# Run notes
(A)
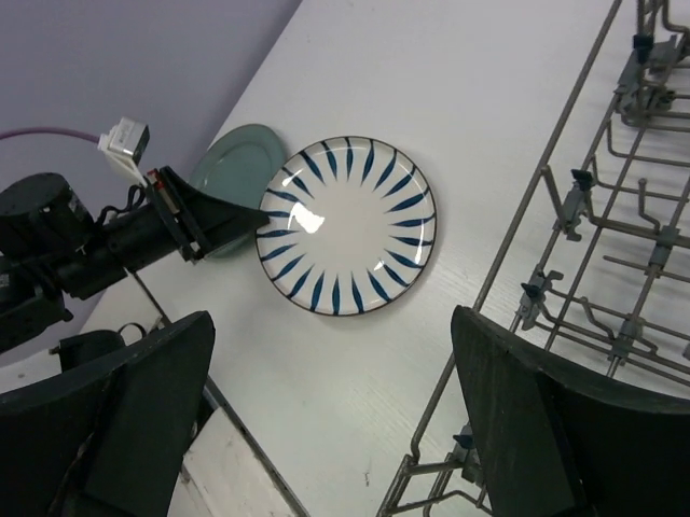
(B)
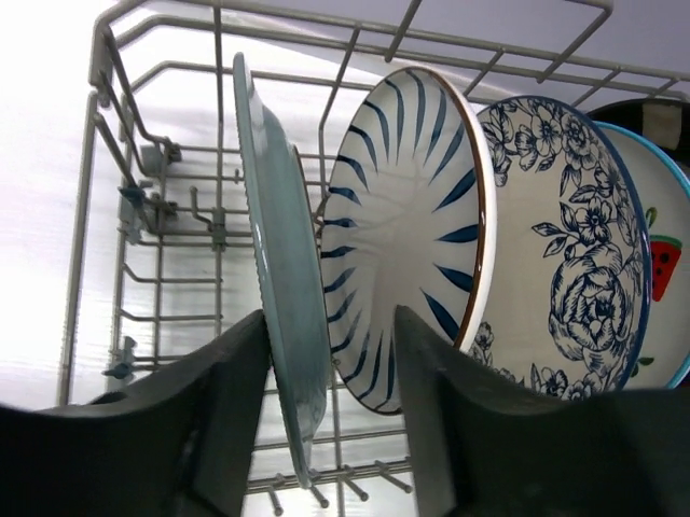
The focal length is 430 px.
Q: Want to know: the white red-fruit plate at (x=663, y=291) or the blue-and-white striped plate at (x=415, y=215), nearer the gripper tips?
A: The closer one is the blue-and-white striped plate.
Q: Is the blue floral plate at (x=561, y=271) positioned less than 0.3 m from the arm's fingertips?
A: yes
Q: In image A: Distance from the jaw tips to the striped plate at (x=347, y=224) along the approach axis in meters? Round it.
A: Close to 0.28 m.
